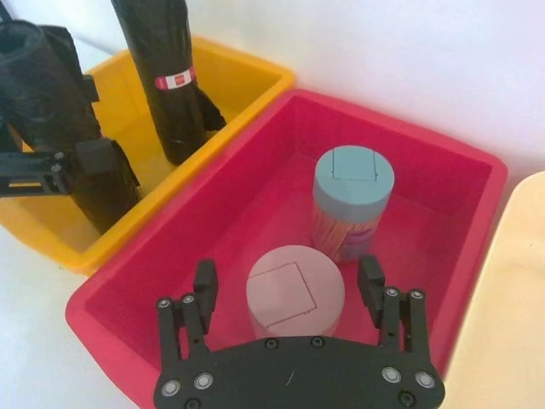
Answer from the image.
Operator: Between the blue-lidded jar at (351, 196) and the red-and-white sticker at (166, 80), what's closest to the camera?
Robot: I'd say the blue-lidded jar.
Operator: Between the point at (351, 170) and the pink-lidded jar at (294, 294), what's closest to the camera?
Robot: I'd say the pink-lidded jar at (294, 294).
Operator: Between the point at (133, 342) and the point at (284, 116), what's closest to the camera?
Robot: I'd say the point at (133, 342).
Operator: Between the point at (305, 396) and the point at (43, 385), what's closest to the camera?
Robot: I'd say the point at (305, 396).
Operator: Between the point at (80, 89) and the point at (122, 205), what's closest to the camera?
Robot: I'd say the point at (80, 89).
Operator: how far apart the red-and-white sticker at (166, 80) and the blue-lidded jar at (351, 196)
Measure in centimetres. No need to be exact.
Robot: About 17 centimetres.
